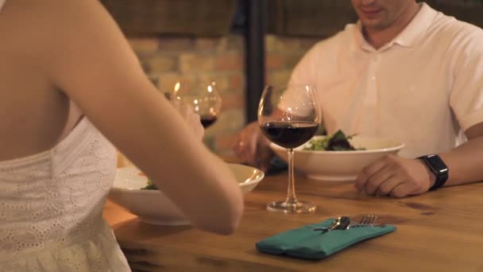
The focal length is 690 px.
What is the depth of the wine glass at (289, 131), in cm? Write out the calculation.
Endpoints: (289, 84), (289, 212)
Real size: about 26.4 cm
Size in pixels = 212 - 84 = 128 px
Distance from the camera = focal length * real size / size in pixels = 690 * 26.4 / 128 = 142.3 cm
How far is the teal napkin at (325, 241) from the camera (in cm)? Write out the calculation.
Endpoints: (256, 247), (395, 227)
Real size: about 22.5 cm
Size in pixels = sqrt((395 - 256)^2 + (247 - 227)^2) = 140 px
Distance from the camera = focal length * real size / size in pixels = 690 * 22.5 / 140 = 110.9 cm
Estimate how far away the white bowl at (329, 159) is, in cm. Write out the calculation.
Endpoints: (275, 153), (403, 143)
Real size: about 30.5 cm
Size in pixels = sqrt((403 - 275)^2 + (153 - 143)^2) = 128 px
Distance from the camera = focal length * real size / size in pixels = 690 * 30.5 / 128 = 164.4 cm
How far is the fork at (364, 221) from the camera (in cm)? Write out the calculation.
Endpoints: (349, 221), (377, 218)
Real size: about 5.1 cm
Size in pixels = sqrt((377 - 349)^2 + (221 - 218)^2) = 28 px
Distance from the camera = focal length * real size / size in pixels = 690 * 5.1 / 28 = 125.7 cm
